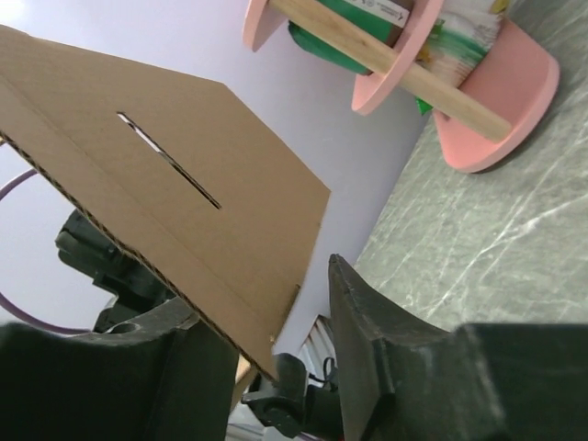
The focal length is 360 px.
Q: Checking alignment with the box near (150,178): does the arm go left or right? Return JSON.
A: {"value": "left"}
